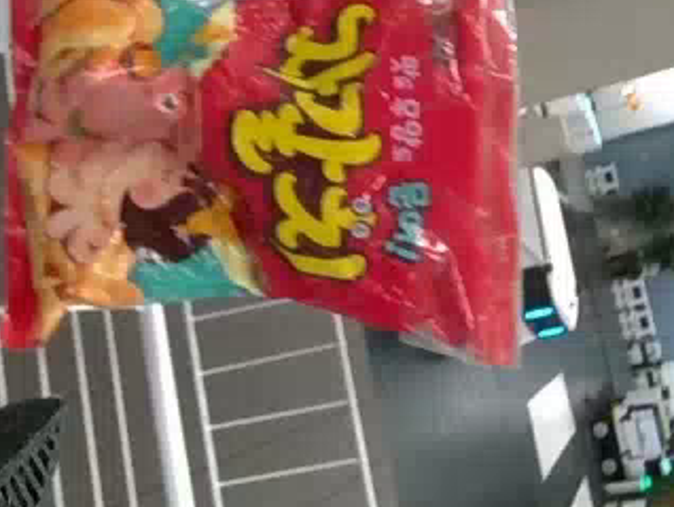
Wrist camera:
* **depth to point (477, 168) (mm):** 314
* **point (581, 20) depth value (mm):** 1506
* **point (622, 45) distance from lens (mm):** 1710
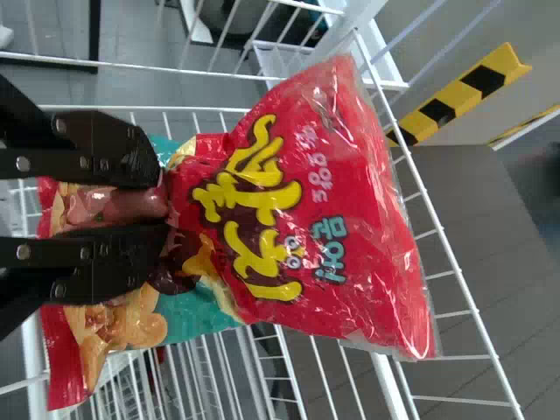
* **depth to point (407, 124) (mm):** 1407
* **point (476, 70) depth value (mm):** 1144
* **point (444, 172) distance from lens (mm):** 750
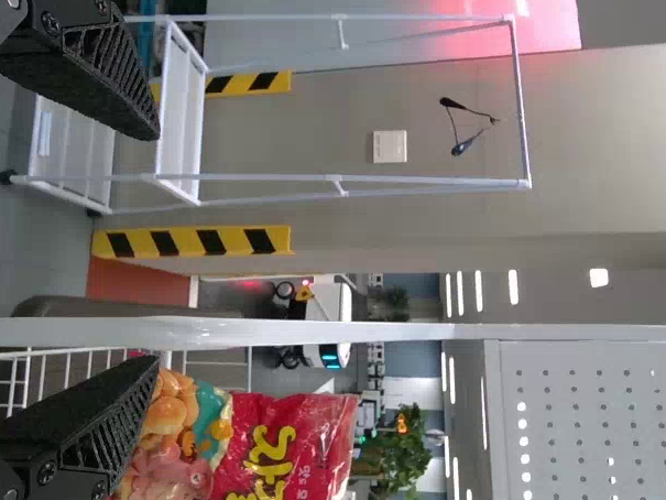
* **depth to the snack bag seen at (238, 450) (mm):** 380
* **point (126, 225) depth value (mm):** 1668
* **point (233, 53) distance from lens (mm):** 1781
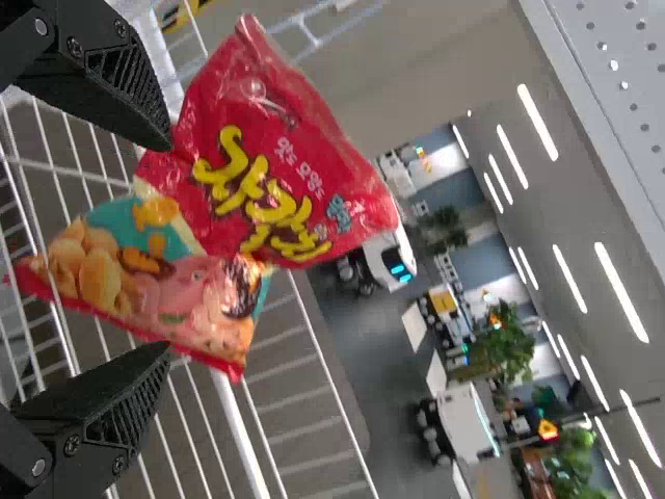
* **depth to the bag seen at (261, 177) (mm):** 243
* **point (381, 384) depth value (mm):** 4110
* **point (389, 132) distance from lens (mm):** 1827
